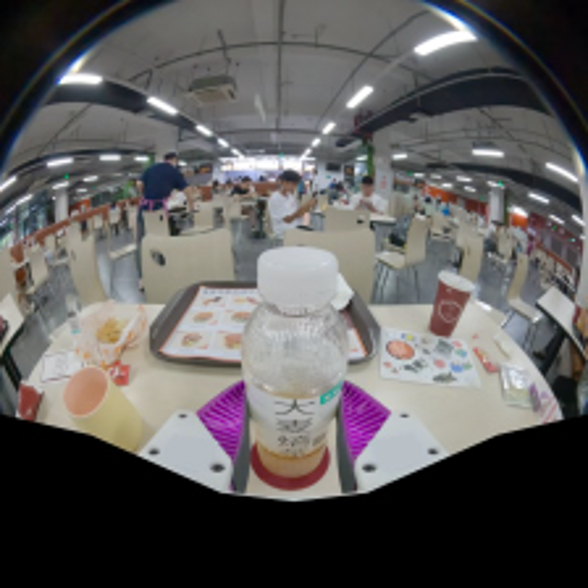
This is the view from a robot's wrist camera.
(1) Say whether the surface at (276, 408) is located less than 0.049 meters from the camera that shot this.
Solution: No
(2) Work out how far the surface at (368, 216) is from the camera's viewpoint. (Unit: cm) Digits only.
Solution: 162.3
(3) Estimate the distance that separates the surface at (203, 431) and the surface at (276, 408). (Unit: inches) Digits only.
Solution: 1.5
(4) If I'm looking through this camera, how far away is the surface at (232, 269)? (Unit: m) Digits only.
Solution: 0.738
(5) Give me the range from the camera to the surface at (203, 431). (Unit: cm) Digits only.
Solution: 8.1
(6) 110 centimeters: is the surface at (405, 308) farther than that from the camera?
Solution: No
